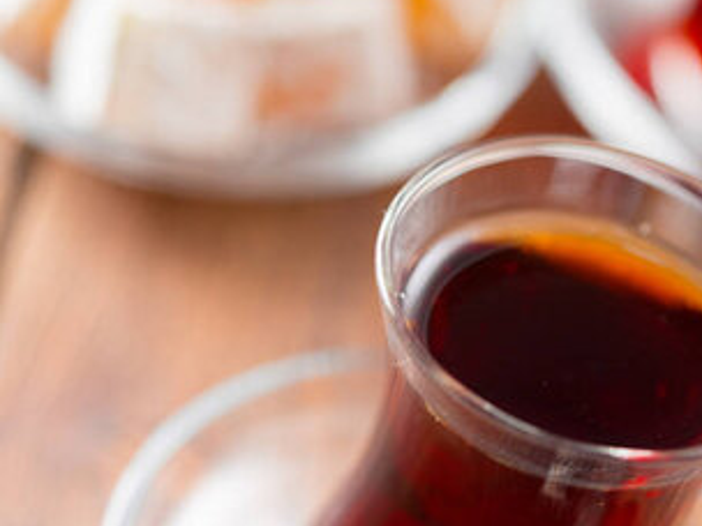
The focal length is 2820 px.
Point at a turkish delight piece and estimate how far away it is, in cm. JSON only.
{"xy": [227, 61], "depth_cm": 45.3}
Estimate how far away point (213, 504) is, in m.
0.412
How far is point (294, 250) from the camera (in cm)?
47.1
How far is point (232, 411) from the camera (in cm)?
42.4
